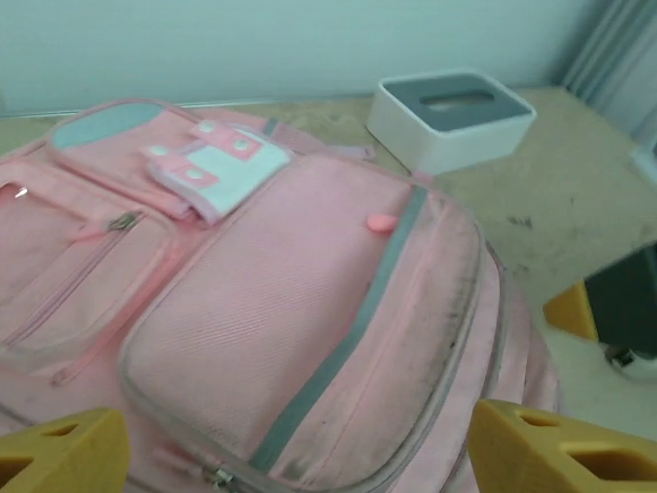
the green strip at [303, 400] or the white box in front - the green strip
distance from camera to the backpack - 23.2 centimetres
the white box overall length - 19.9 centimetres
